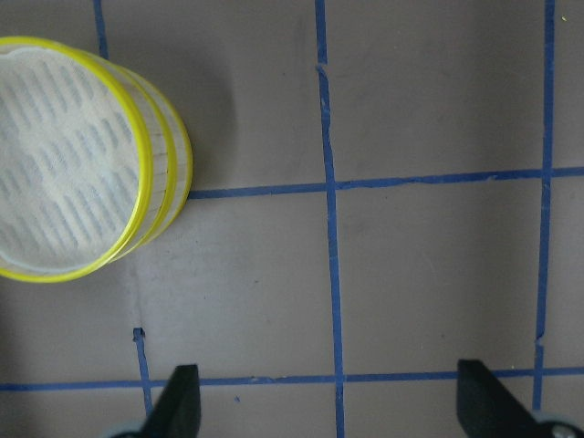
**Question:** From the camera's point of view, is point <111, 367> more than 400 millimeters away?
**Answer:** yes

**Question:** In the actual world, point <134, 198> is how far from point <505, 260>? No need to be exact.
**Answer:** roughly 405 millimeters

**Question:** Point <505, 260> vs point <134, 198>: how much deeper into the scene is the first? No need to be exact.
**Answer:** roughly 80 millimeters

